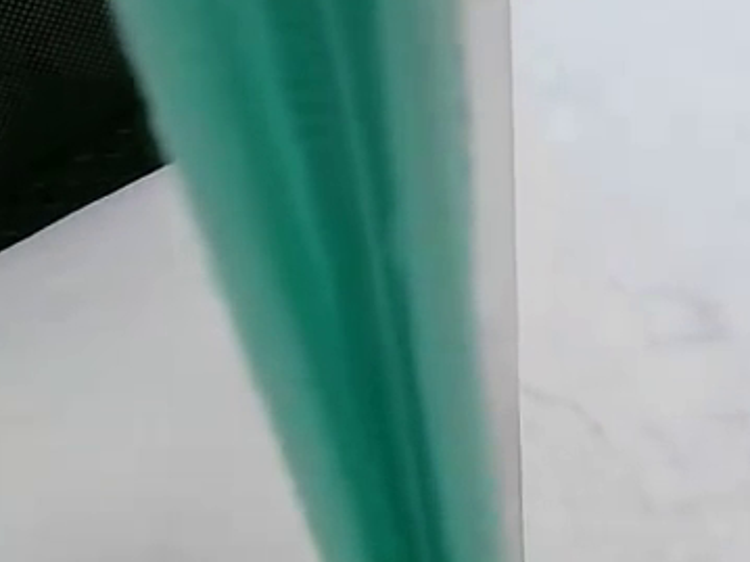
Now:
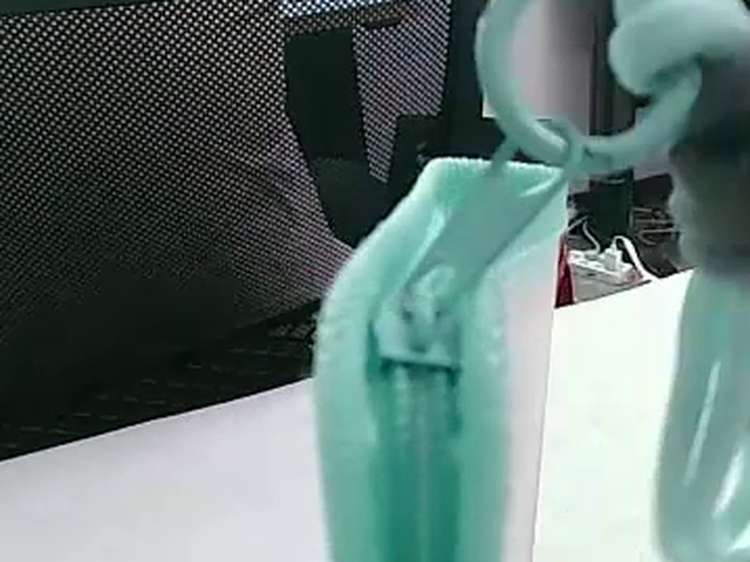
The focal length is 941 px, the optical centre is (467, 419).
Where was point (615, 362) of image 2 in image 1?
[550, 57]
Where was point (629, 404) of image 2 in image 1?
[572, 100]
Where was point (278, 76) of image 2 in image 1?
out of view
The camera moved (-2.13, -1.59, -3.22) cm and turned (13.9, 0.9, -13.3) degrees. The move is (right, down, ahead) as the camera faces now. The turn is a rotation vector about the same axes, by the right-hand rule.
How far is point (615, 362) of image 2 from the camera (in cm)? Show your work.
In image 1: (550, 57)
Lens distortion: small
Corrected for the turn = (550, 57) rotated by (-13.9, -0.9, 13.3) degrees = (582, 324)
Parallax in y = 324 - 362 = -38 px
Pixels from centre = 324 - 419 = -95 px
Depth = (focal length × move down - pixels from centre × move ahead) / parallax = (941 × (-1.59) - (-95) × (-3.22)) / (-38) = (-1496.19 - 305.9) / (-38) = -1802.09 / (-38) = 47.4 cm
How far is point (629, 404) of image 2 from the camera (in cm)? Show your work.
In image 1: (572, 100)
Lens distortion: small
Corrected for the turn = (572, 100) rotated by (-13.9, -0.9, 13.3) degrees = (594, 367)
Parallax in y = 367 - 404 = -37 px
Pixels from centre = 367 - 419 = -52 px
Depth = (focal length × move down - pixels from centre × move ahead) / parallax = (941 × (-1.59) - (-52) × (-3.22)) / (-37) = (-1496.19 - 167.44) / (-37) = -1663.63 / (-37) = 45.0 cm
